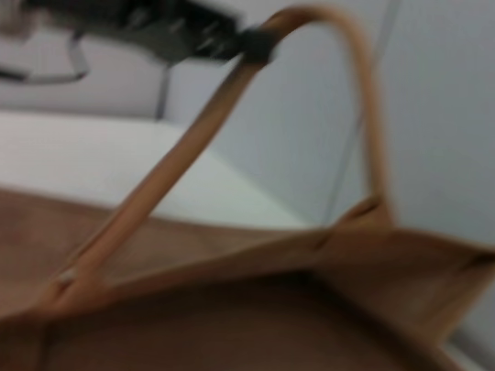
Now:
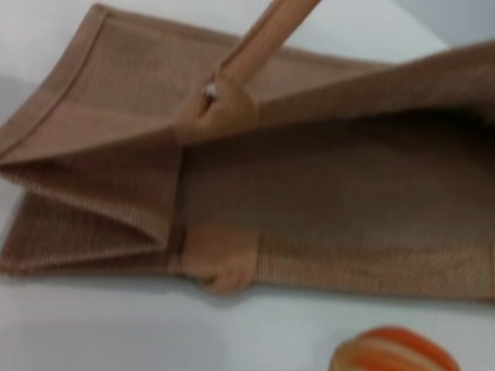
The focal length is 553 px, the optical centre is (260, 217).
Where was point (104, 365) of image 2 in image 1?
out of view
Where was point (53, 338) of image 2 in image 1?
out of view
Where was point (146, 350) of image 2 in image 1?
out of view
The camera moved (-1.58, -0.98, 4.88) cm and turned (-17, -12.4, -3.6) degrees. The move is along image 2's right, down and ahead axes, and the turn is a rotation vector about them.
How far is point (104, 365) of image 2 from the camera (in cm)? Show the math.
Same point in image 1: out of view, so can't triangulate
Depth by eye ≈ 22.7 cm
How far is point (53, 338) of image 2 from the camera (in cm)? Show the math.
Same point in image 1: out of view, so can't triangulate
Depth by eye ≈ 23.2 cm
